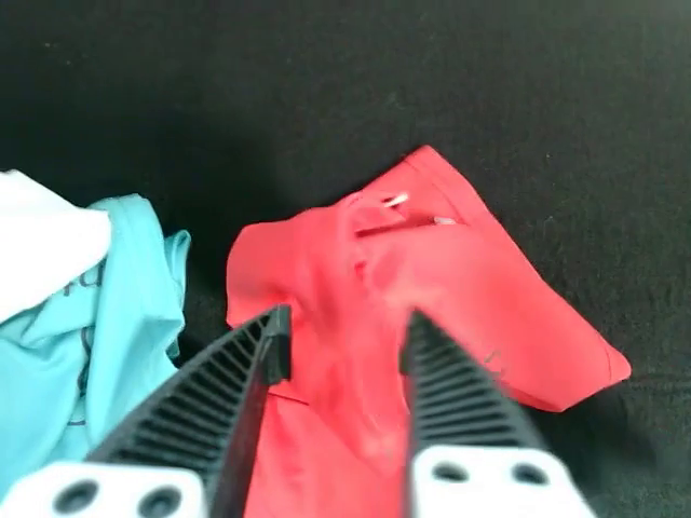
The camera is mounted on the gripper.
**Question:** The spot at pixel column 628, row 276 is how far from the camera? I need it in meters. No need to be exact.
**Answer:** The camera is 0.26 meters from the spot at pixel column 628, row 276.

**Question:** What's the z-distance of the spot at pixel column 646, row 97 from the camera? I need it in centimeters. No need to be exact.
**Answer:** Its depth is about 28 centimeters.

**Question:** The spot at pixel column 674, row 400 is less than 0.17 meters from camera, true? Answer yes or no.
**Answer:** no

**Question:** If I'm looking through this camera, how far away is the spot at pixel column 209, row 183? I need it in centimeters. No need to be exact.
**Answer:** Depth: 31 centimeters.

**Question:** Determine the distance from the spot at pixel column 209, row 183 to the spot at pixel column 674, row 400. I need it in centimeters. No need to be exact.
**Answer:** They're about 28 centimeters apart.

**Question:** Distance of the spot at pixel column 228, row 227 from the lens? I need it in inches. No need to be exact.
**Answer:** 12 inches.

